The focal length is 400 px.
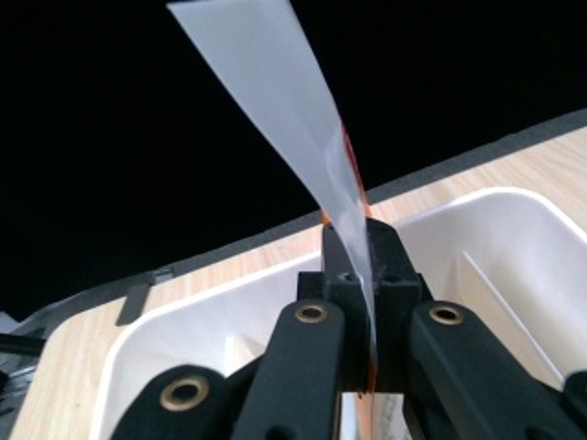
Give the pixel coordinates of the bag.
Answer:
(288, 110)

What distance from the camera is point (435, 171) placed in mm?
1098

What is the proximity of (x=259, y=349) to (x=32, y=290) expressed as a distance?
1.215 metres

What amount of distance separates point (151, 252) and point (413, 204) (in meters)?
0.958

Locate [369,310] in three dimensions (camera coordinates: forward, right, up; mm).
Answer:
(78, 15, -18)

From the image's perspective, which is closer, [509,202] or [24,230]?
[509,202]

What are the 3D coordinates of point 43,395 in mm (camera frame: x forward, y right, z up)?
(330, -202, -142)

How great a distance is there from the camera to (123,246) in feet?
3.716

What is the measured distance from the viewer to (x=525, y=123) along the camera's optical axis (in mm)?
1060

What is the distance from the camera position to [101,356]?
340 mm

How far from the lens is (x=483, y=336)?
63 millimetres

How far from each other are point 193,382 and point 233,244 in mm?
1119

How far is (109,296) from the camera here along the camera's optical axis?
1275mm

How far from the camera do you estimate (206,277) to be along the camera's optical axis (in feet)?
1.218

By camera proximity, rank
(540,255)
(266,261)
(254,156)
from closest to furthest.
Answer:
(540,255) < (266,261) < (254,156)

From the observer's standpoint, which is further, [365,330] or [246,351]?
[246,351]

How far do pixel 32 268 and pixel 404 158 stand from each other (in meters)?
1.083

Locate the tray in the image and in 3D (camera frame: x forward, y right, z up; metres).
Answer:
(514, 239), at (0.216, 0.124, -0.011)

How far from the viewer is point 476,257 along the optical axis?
23.0cm
